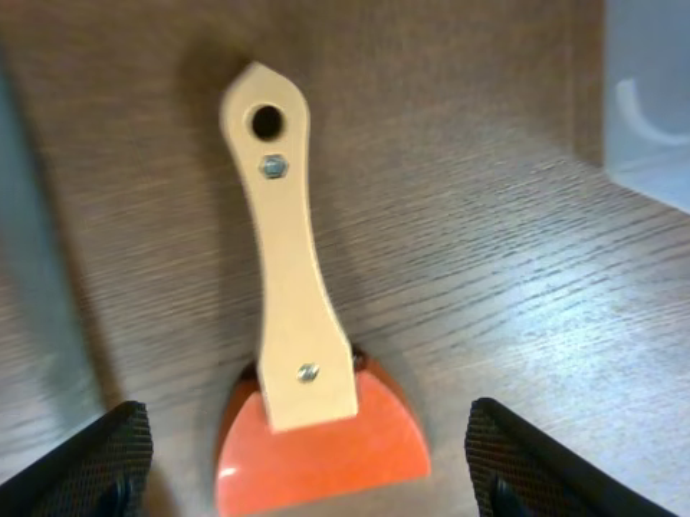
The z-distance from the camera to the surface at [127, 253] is 15.5 centimeters.
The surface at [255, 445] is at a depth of 18.3 centimeters.
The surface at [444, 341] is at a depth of 19.7 centimeters.
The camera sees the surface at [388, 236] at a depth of 17.3 centimeters.
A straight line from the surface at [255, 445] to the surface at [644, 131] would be 19.0 centimeters long.
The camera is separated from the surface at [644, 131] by 18.0 centimeters.
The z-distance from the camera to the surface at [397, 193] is 16.8 centimeters.
